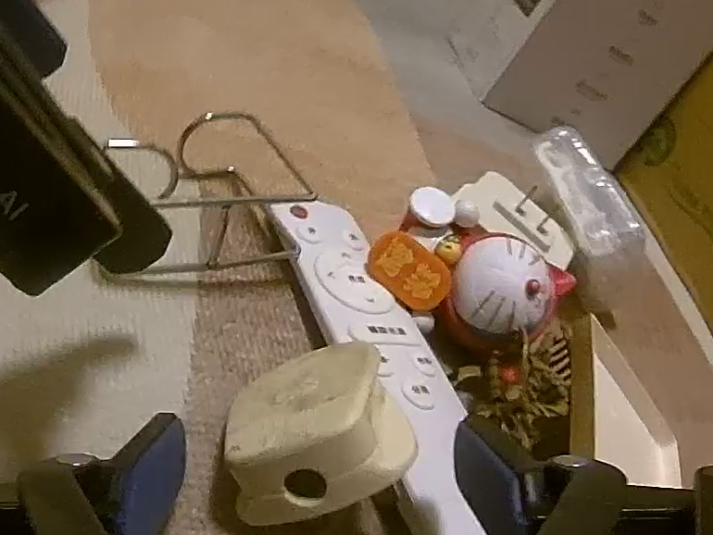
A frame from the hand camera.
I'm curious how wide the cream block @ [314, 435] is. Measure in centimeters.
3.7 centimeters.
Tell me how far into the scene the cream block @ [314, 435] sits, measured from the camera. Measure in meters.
0.124 meters.
